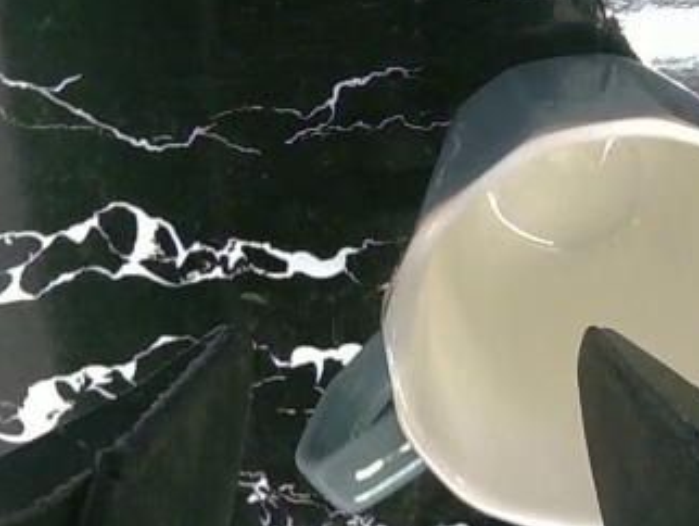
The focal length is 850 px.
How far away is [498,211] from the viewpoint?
252 mm

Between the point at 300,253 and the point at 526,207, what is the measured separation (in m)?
0.073

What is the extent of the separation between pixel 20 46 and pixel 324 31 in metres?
0.092

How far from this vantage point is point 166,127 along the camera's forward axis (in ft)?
0.860

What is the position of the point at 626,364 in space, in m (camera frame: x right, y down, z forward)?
(0.040, 0.014, 0.119)

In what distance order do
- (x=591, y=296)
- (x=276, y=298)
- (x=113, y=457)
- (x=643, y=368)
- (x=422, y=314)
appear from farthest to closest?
(x=276, y=298)
(x=591, y=296)
(x=422, y=314)
(x=643, y=368)
(x=113, y=457)

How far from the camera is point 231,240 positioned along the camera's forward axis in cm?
27.4

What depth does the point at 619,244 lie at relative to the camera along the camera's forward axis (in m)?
0.240

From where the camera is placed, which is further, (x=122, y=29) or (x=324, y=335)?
(x=324, y=335)

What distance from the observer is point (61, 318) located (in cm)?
29.4

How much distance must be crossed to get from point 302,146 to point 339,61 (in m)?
0.028

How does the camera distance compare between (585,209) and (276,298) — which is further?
(276,298)

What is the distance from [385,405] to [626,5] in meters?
0.134

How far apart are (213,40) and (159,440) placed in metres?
0.172

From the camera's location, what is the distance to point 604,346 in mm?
130

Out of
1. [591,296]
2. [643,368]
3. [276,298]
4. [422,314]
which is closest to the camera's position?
[643,368]

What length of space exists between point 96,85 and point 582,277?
0.155 meters

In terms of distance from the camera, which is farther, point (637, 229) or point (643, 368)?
point (637, 229)

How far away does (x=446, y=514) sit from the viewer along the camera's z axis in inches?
11.92

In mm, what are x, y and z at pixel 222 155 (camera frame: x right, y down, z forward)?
(-38, -33, 263)

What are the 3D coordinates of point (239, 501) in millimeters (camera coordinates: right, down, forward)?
(-39, 86, 313)

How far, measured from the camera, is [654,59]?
234 mm

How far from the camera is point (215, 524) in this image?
0.128 metres
